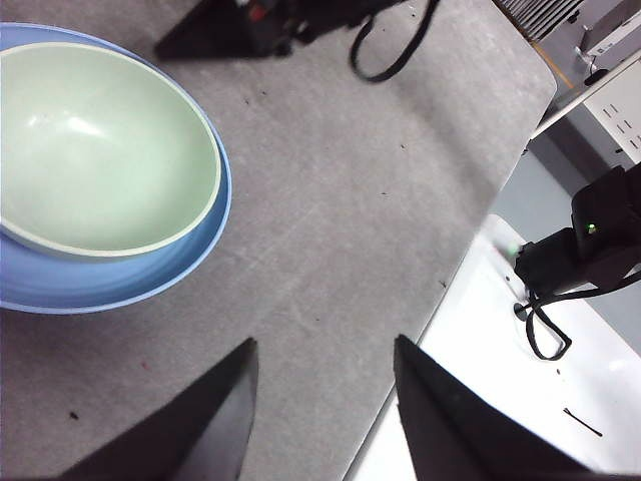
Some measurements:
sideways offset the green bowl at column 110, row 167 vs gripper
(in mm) 144 mm to the left to line up with the green bowl at column 110, row 167.
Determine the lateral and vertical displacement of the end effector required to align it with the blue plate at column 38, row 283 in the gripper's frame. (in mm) The alignment correction needed for the blue plate at column 38, row 283 in gripper coordinates is 148 mm to the left and 30 mm down.
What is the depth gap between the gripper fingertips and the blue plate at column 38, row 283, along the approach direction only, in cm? Roughly 10.5 cm ahead of the tips.
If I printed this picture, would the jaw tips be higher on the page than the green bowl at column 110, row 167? No.
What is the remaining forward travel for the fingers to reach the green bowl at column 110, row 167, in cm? Something like 19.4 cm.
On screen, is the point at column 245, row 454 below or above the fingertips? In the image, the point at column 245, row 454 is below the fingertips.
